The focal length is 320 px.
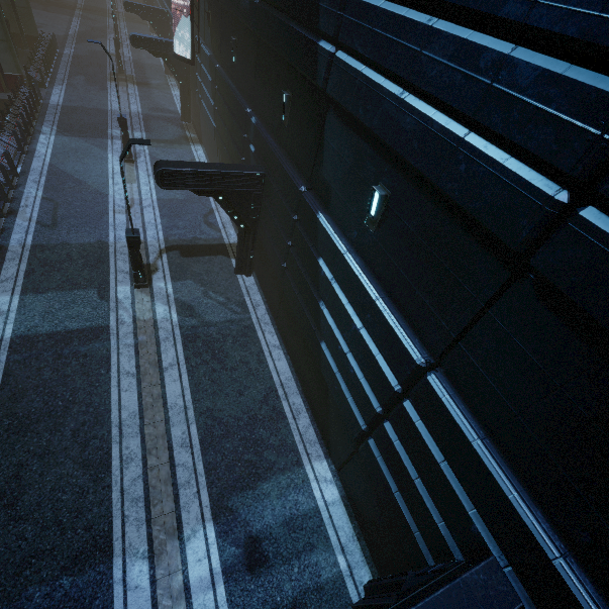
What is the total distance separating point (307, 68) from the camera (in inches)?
313

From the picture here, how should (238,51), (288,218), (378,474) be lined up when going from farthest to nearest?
(238,51) → (288,218) → (378,474)

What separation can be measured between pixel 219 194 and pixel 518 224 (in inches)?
396

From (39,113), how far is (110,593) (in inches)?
1057

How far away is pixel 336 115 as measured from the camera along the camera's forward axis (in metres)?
7.43

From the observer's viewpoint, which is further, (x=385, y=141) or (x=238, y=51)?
(x=238, y=51)

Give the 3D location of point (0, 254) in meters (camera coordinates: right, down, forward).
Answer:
(-11.88, -1.96, 12.67)

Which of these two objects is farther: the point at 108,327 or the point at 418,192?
the point at 108,327

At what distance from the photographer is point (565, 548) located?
13.1 feet

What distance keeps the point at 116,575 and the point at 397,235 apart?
9544mm

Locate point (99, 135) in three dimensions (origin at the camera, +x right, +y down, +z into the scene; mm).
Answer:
(-13173, -10823, 20913)

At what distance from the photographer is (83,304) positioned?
39.1ft

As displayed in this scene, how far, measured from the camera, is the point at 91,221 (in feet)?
49.6

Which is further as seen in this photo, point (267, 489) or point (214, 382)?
point (214, 382)

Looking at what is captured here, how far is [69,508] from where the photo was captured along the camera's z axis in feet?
25.6

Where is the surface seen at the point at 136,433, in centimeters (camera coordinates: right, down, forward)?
(-485, 375, 932)

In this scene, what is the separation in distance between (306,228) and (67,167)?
54.1 feet

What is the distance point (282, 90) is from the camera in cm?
948

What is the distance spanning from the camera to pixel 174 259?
14620 mm

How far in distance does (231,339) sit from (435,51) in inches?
403

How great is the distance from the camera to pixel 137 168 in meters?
19.3

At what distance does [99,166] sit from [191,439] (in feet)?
55.9

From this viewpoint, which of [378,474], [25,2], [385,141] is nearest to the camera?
[385,141]
